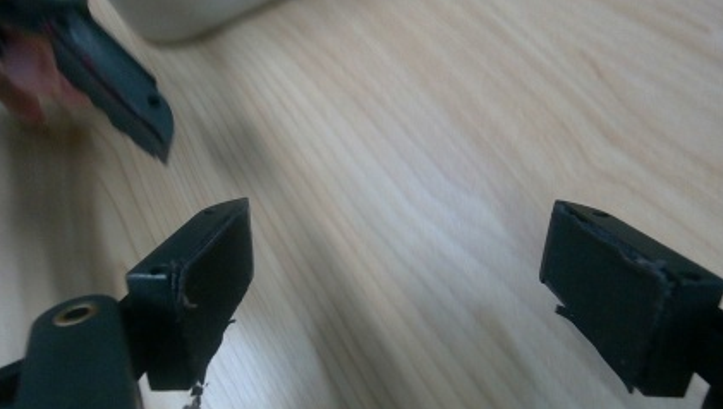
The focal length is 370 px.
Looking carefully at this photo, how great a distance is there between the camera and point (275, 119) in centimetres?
17.2

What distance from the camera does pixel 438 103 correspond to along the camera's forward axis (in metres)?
0.170

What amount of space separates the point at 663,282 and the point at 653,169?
110mm

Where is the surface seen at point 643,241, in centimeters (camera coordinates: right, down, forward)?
(5.4, 0.7, 7.1)

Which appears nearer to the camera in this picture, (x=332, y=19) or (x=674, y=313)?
(x=674, y=313)

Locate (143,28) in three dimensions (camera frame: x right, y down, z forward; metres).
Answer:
(-0.114, -0.092, 0.193)

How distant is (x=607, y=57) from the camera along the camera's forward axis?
0.177 meters

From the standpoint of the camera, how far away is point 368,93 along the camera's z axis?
176mm

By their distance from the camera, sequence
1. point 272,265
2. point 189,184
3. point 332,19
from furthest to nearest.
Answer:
point 332,19 → point 189,184 → point 272,265

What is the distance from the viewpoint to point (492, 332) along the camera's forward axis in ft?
0.395

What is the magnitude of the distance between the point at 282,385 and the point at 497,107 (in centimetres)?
14.1

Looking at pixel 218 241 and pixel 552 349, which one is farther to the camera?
pixel 552 349

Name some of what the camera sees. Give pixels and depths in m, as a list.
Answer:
- bin [184,16]: 0.189 m

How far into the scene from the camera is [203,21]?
19.6 centimetres

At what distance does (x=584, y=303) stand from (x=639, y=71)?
0.148m

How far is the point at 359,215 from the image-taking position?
0.145 meters

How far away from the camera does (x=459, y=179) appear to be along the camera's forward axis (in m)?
0.149

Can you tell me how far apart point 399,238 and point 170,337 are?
8.9 cm
